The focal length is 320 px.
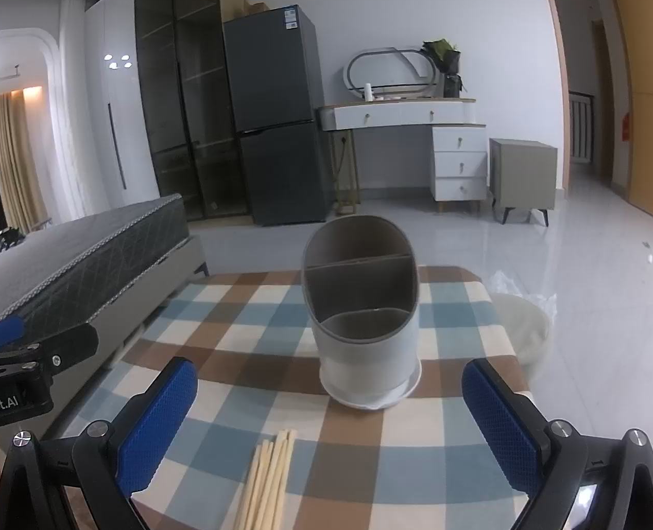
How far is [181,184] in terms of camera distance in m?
2.16

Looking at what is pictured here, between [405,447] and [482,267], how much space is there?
1168 millimetres

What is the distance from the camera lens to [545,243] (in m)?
1.37

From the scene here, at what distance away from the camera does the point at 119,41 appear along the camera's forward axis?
1.68 m

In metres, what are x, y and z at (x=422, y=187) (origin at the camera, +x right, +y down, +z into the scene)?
(0.732, -0.600, 2.318)

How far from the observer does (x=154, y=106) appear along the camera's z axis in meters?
1.91

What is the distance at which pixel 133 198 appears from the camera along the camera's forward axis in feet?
7.52

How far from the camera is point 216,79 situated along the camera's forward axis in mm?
1764

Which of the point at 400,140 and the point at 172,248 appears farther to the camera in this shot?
the point at 400,140

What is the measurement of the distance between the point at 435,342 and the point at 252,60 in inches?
73.90

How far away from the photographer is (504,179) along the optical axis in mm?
1537

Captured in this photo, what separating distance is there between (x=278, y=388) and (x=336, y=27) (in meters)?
2.37

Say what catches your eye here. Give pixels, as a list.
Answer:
- oval divided utensil holder (362, 307)

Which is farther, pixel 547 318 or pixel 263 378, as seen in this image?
pixel 547 318

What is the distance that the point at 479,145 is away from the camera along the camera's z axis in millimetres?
1672

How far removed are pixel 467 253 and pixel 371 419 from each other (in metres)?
1.27

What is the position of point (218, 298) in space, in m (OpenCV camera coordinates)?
(-0.208, 0.063, 0.583)

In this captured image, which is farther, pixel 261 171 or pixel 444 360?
pixel 261 171
